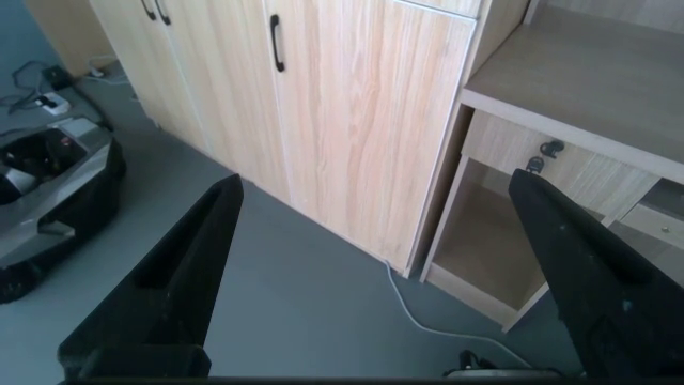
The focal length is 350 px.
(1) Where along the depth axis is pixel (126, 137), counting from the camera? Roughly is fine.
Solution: 1424 mm
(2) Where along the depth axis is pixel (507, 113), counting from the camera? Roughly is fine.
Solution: 557 mm
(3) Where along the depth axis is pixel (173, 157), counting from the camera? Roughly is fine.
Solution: 1353 mm
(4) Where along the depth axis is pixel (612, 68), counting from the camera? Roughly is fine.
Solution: 618 mm
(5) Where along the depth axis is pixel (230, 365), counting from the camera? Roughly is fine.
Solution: 911 mm
